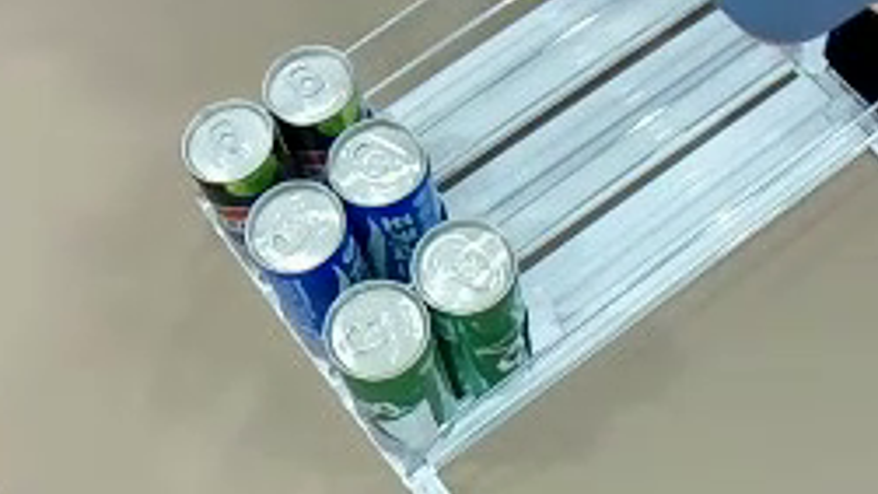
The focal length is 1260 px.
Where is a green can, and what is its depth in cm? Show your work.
Pixel: (466, 268)
Endpoints: (436, 320), (521, 287)
Size in the image = sqrt((521 - 436)^2 + (320 - 287)^2) = 91 px
Actual size ≈ 4.4 cm
Depth = focal length * actual size / size in the image = 1260 * 4.4 / 91 = 60.9 cm
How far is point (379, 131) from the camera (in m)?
0.644
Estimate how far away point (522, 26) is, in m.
0.822
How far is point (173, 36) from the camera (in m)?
0.842
